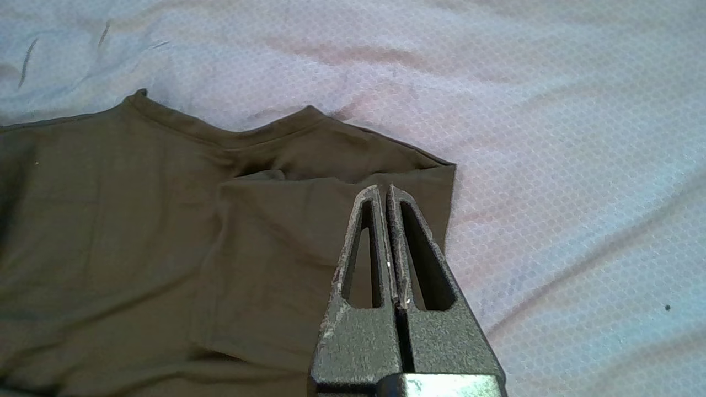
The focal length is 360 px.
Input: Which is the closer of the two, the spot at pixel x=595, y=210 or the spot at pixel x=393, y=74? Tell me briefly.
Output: Pretty sure it's the spot at pixel x=595, y=210.
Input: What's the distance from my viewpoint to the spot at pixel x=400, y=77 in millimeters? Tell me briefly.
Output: 356 mm.
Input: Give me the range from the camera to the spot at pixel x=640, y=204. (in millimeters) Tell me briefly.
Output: The camera is 304 mm from the spot at pixel x=640, y=204.
